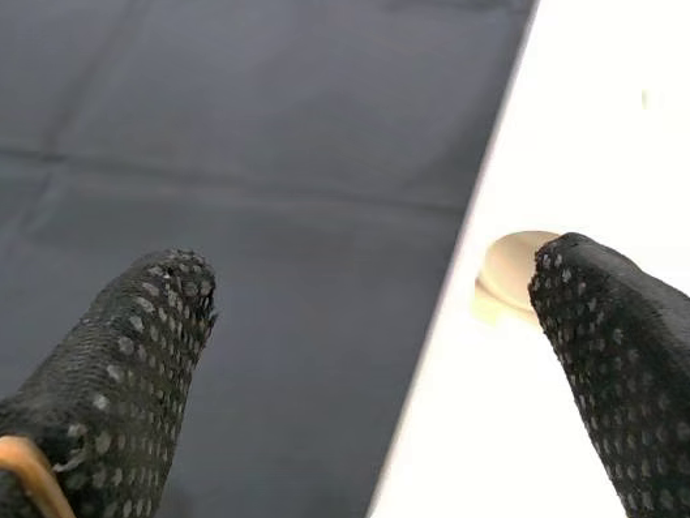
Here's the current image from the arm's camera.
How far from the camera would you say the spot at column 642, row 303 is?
Maybe 74 millimetres.

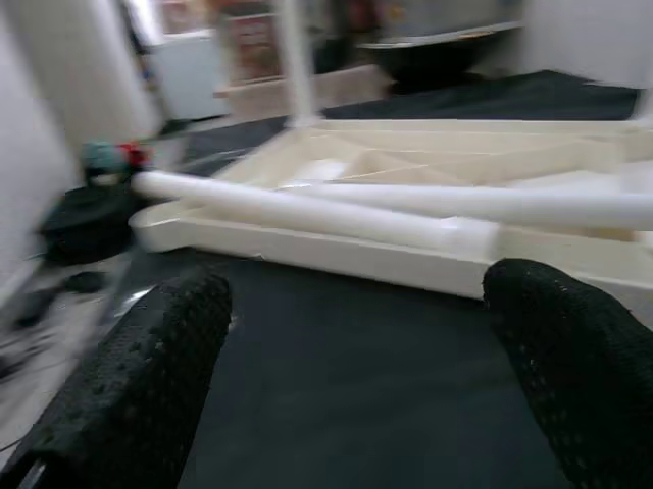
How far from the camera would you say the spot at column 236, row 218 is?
Maybe 378 millimetres.

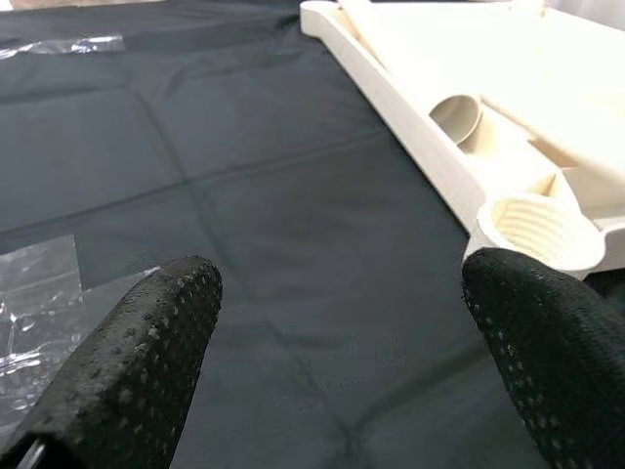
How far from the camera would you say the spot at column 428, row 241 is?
Maybe 226 millimetres.

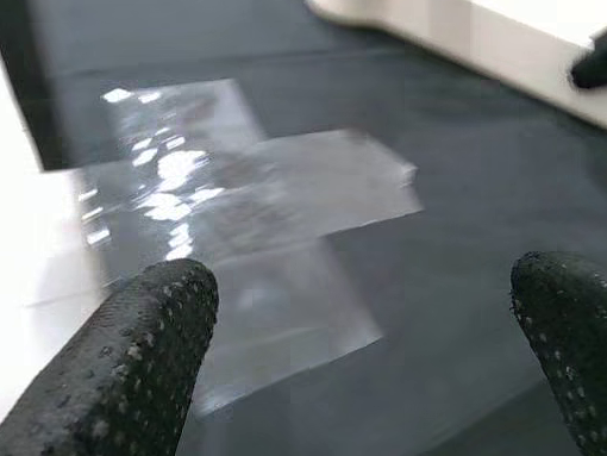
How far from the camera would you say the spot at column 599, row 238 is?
Maybe 217 millimetres.

